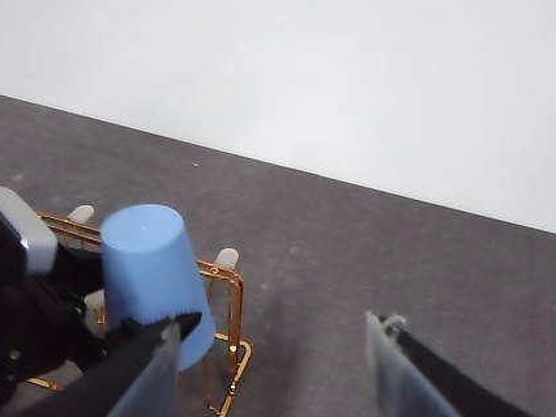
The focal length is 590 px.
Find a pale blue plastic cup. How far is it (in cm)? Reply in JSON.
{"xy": [152, 277], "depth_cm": 33.6}
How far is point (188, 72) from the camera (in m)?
0.894
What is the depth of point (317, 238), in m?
0.824
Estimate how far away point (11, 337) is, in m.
0.300
